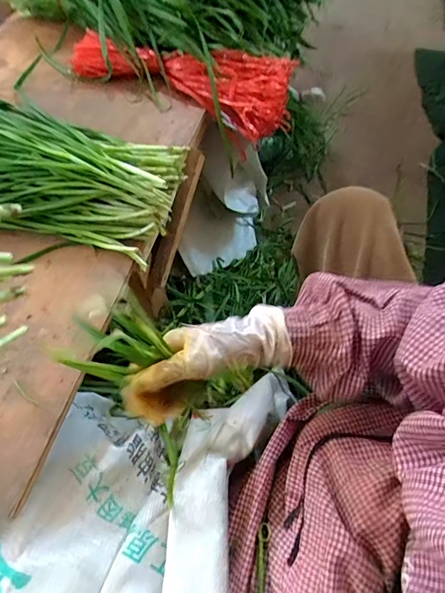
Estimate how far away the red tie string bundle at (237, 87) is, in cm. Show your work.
Edge pixels: (71, 68), (288, 102)
Real size: about 33.0 cm
Size in pixels = sqrt((288 - 71)^2 + (102 - 68)^2) = 220 px
Focal length: about 390 px
Distance = focal length * real size / size in pixels = 390 * 33.0 / 220 = 58.5 cm
